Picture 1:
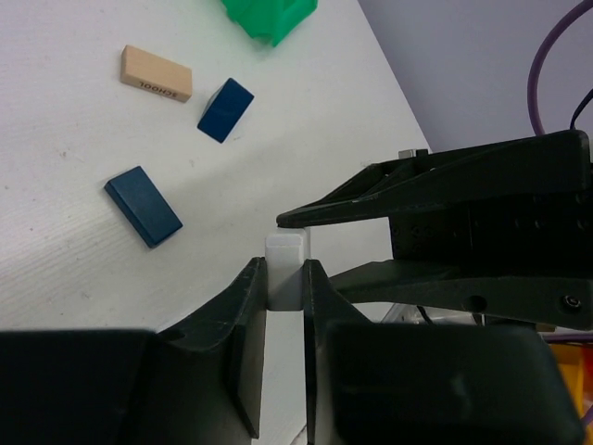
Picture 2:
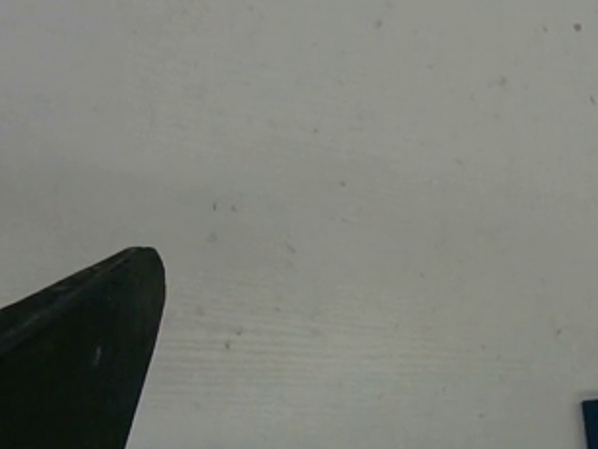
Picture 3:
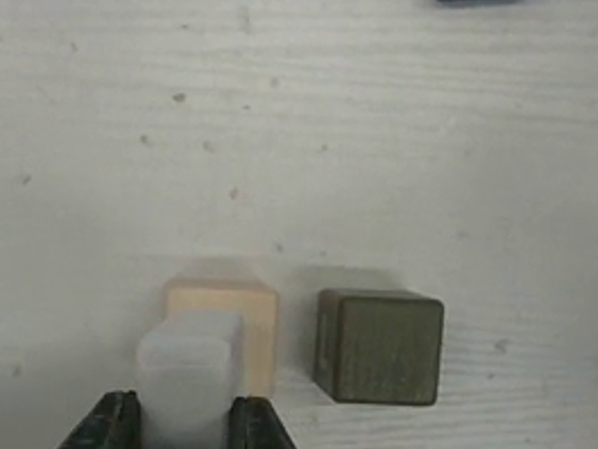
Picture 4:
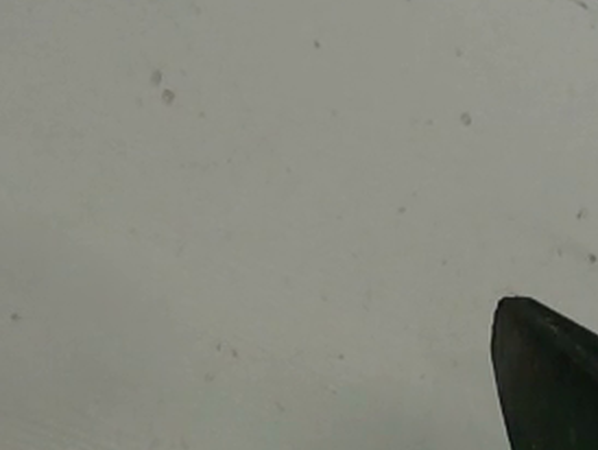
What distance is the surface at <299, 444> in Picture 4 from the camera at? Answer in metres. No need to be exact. 0.37 m
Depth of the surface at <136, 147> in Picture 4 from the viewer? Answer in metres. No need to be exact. 0.39 m
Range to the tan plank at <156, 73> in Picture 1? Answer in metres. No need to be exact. 0.32 m
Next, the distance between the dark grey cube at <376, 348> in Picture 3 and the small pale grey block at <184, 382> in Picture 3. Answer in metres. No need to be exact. 0.11 m
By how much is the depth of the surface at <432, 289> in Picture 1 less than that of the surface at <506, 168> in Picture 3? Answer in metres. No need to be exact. 0.10 m
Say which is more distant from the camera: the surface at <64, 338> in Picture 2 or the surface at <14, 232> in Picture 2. the surface at <14, 232> in Picture 2
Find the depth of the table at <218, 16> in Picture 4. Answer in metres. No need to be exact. 0.45 m
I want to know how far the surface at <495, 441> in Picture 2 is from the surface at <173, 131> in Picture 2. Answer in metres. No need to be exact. 0.20 m
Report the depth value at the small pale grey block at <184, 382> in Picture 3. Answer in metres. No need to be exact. 0.14 m
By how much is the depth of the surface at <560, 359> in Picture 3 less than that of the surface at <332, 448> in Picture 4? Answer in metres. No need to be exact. 0.10 m
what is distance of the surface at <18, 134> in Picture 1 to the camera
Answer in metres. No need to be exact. 0.26 m
